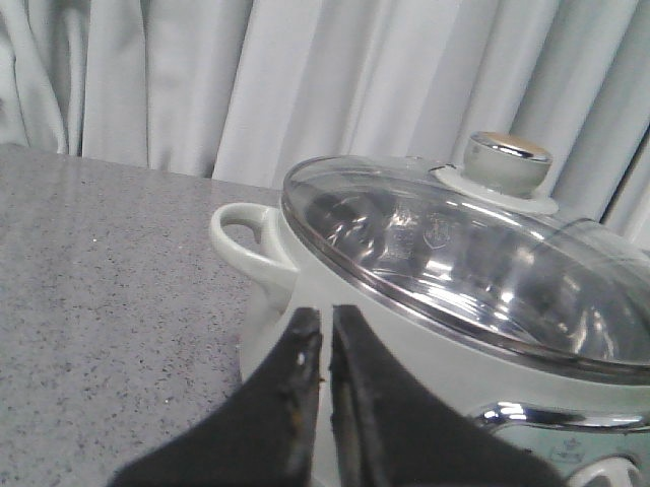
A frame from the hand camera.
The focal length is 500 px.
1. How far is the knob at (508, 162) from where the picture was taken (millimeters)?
266 mm from the camera.
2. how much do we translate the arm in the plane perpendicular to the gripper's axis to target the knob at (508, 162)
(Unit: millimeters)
I'd say 99 mm to the right and 8 mm up.
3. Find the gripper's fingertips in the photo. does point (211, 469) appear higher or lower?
Point (211, 469) is lower in the photo.
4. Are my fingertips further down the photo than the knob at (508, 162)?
Yes.
